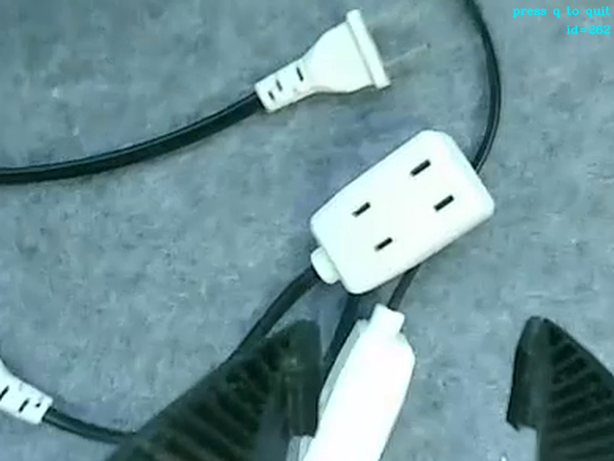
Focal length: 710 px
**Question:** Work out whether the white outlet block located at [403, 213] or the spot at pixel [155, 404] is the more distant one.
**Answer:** the spot at pixel [155, 404]

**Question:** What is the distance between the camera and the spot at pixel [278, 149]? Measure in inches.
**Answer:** roughly 8.8 inches

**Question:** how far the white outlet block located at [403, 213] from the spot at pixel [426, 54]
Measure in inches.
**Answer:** roughly 2.0 inches

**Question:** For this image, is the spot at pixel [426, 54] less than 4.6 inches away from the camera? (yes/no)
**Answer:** no

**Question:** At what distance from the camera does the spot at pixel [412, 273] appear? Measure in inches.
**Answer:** roughly 8.8 inches

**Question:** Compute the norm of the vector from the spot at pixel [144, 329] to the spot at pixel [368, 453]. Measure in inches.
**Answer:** roughly 3.3 inches

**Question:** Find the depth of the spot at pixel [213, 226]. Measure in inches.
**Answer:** roughly 9.1 inches

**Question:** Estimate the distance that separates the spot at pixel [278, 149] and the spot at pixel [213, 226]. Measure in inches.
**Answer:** roughly 1.3 inches

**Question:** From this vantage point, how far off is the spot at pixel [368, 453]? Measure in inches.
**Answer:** roughly 8.2 inches

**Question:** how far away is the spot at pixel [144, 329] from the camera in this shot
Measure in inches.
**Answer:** roughly 9.5 inches

